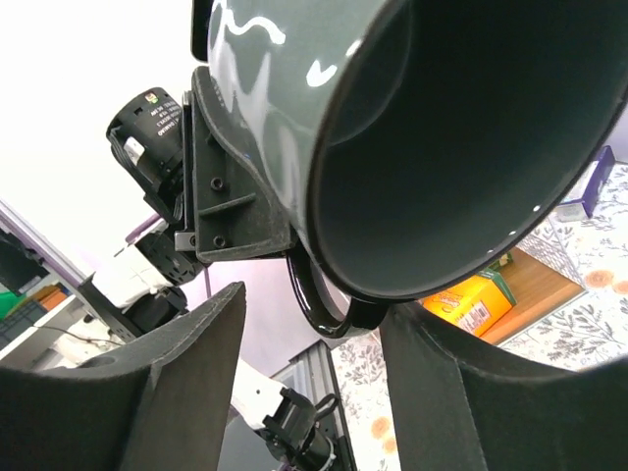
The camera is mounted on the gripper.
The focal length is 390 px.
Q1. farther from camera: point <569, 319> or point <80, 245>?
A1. Point <80, 245>

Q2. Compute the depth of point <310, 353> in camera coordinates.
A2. About 899 mm

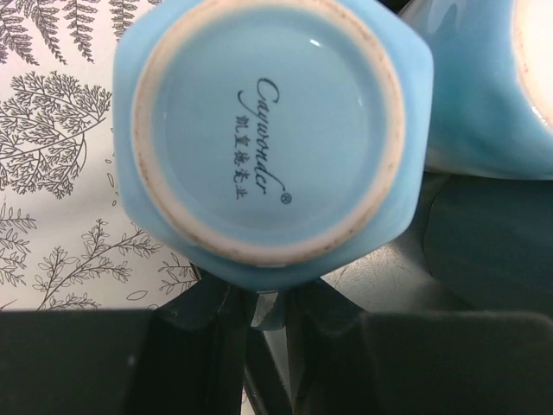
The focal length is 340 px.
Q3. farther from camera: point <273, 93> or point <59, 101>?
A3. Point <59, 101>

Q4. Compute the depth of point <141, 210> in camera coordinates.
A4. About 83 mm

